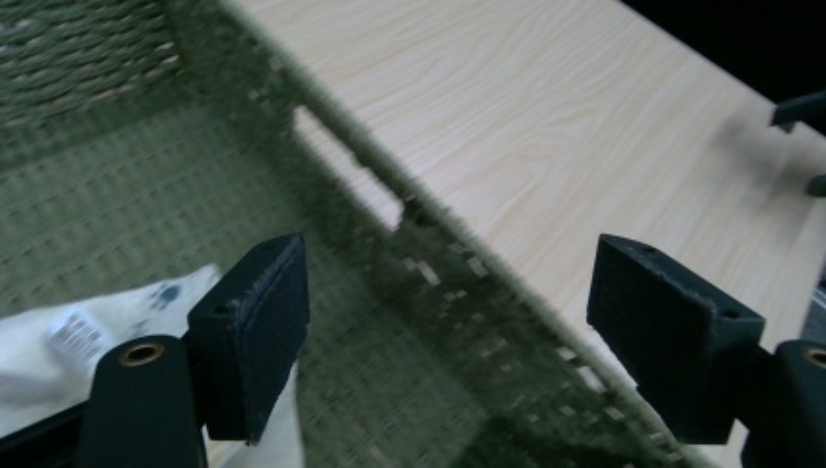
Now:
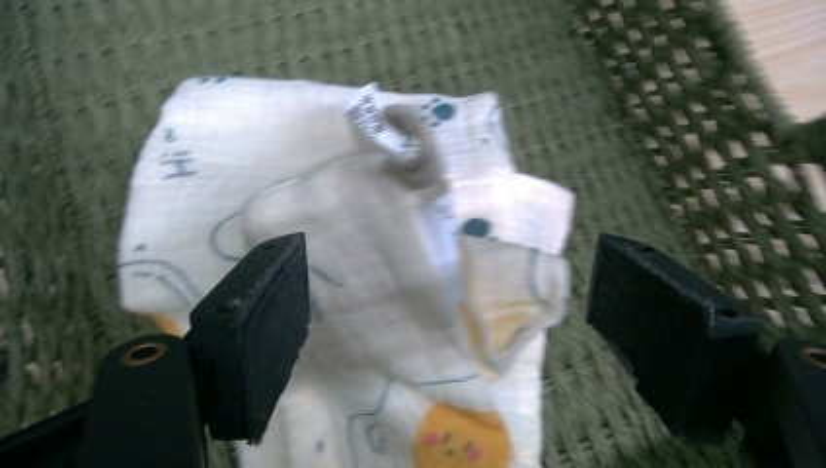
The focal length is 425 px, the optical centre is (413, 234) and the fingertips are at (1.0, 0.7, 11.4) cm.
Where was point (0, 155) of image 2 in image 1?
out of view
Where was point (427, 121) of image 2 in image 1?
[156, 307]
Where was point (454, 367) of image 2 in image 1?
out of view
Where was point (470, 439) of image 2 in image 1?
out of view
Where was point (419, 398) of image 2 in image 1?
out of view
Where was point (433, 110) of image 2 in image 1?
[161, 295]
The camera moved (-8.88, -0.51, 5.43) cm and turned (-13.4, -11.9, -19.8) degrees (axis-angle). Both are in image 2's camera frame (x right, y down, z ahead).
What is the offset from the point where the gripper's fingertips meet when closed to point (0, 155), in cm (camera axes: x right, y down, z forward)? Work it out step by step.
Same point in image 1: out of view, so can't triangulate
Depth by eye ≈ 16.0 cm
Right of the camera ≈ -15.7 cm
Down from the camera ≈ -3.0 cm
Offset = (right, down, depth) - fingertips = (-15.7, -3.0, 16.0) - (1.0, 0.7, 11.4) = (-16.7, -3.7, 4.6) cm
Between the fingers? no
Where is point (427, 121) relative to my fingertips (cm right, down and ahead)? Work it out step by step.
Same point in image 1: (156, 307)
Lens distortion: small
Without the rotation = (156, 307) rotated by (13.4, 11.9, 19.8) degrees = (269, 137)
Shift in x = 269 - 427 = -158 px
Pixels from centre = 269 - 413 = -144 px
Depth = (focal length * move right - pixels from centre * move ahead) / shift = (425 * (-8.88) - (-144) * 5.43) / (-158) = (-3774 - (-781.92)) / (-158) = -2992.08 / (-158) = 18.9 cm
Right of the camera = (x - centre x) * depth / focal length = (427 - 413) * 18.9 / 425 = 0.6 cm
Down from the camera = (y - centre y) * depth / focal length = (121 - 234) * 18.9 / 425 = -5.0 cm
Offset = (right, down, depth) - fingertips = (0.6, -5.0, 18.9) - (1.0, 0.7, 11.4) = (-0.4, -5.7, 7.5) cm
Between the fingers? no
